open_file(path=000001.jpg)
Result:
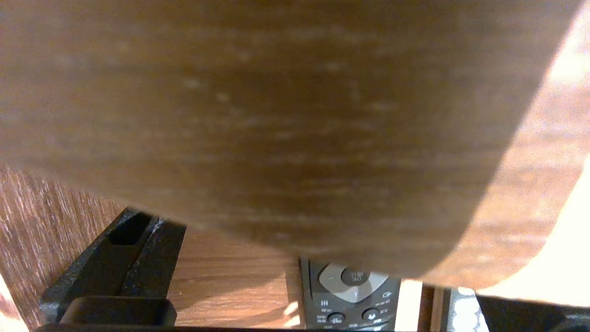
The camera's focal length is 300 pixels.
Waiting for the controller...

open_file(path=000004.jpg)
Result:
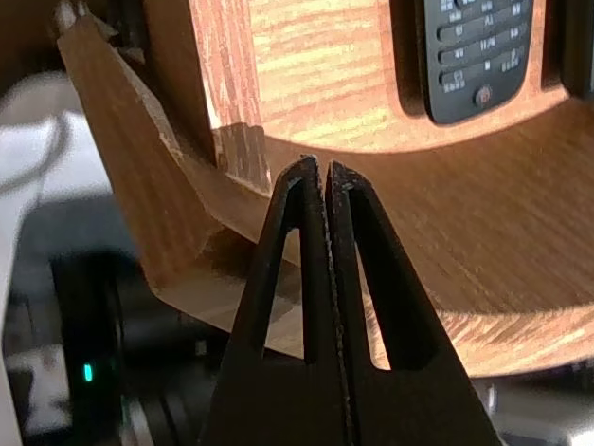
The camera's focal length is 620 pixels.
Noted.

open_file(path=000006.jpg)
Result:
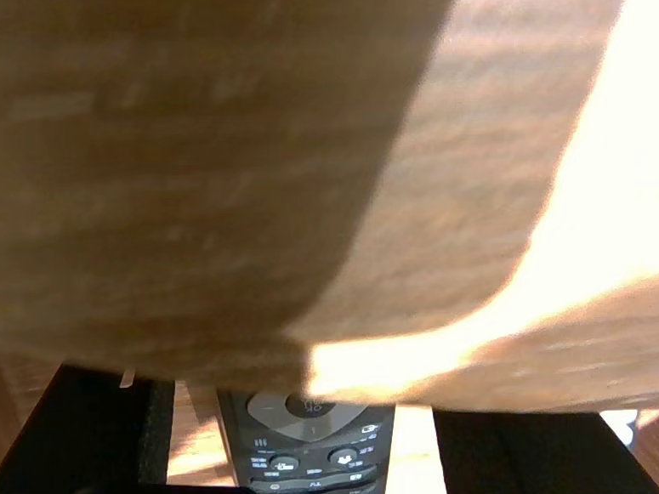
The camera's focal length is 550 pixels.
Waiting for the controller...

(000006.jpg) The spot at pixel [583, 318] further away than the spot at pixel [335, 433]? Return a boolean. False
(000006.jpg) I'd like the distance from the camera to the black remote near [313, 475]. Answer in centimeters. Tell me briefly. About 14.9 centimetres.
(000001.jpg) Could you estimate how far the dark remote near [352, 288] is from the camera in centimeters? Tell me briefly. Roughly 13.6 centimetres from the viewpoint.
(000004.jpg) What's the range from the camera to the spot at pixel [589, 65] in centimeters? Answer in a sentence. I'd say 23.0 centimetres.
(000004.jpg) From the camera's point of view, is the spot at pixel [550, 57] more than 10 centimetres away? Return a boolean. True
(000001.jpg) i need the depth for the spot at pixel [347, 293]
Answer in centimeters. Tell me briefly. 13.8 centimetres, roughly.
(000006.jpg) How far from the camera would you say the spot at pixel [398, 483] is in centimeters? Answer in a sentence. It's roughly 22.4 centimetres from the lens.
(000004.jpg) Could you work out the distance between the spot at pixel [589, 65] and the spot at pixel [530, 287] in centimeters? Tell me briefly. Approximately 10.0 centimetres.
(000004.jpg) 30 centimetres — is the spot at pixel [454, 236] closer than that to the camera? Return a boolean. True
